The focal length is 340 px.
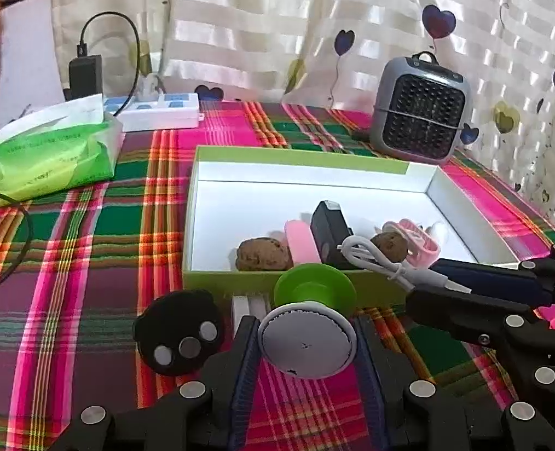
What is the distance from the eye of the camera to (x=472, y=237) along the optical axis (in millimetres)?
268

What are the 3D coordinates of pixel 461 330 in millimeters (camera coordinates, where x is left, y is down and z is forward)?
(-68, 39, 108)

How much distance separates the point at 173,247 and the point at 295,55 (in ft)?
1.273

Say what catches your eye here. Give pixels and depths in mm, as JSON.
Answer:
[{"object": "green tissue pack", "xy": [51, 154], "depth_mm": 251}, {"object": "black round toy", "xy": [180, 341], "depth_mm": 147}, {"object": "green box", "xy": [306, 155], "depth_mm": 295}, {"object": "green-and-white round gadget", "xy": [310, 338], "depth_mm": 106}]

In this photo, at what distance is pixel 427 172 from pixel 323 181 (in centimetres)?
11.3

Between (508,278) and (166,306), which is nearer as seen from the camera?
(508,278)

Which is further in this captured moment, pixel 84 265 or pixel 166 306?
pixel 84 265

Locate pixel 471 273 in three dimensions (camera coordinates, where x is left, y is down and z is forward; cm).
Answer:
(-8.4, 2.1, 12.8)

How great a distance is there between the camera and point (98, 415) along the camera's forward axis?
0.065 m

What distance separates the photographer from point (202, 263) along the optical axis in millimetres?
217

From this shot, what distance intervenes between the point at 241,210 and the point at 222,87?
30.7cm

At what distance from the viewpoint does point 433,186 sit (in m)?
0.328

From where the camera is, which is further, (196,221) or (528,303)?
(196,221)

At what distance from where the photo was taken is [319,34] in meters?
0.444

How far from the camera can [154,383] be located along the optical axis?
0.147 metres

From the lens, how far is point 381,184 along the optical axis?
32.5 cm

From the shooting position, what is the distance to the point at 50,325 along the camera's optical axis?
0.160 metres

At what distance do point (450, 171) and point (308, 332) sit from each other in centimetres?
41.2
